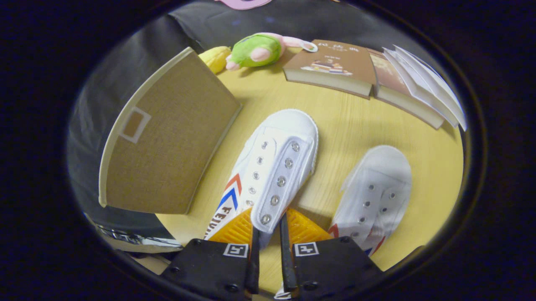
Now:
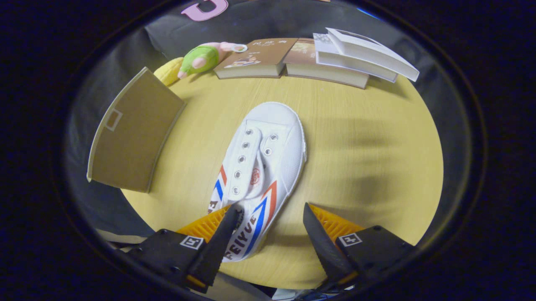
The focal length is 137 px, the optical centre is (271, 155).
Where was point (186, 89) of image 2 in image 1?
[239, 86]
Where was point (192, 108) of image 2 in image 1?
[252, 115]
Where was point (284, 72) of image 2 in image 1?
[373, 94]
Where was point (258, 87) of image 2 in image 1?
[348, 105]
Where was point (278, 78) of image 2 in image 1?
[368, 99]
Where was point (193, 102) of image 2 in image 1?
[252, 105]
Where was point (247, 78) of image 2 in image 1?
[330, 89]
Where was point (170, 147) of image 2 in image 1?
[220, 164]
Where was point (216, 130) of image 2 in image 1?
hidden
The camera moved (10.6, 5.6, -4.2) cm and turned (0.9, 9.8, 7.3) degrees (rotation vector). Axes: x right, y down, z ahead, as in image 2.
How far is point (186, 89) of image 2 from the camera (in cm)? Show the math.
In image 1: (239, 86)
Lens distortion: too large to triangulate
Depth by eye ≈ 31.9 cm
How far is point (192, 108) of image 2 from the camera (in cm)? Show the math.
In image 1: (252, 115)
Lens distortion: too large to triangulate
Depth by eye ≈ 27.4 cm
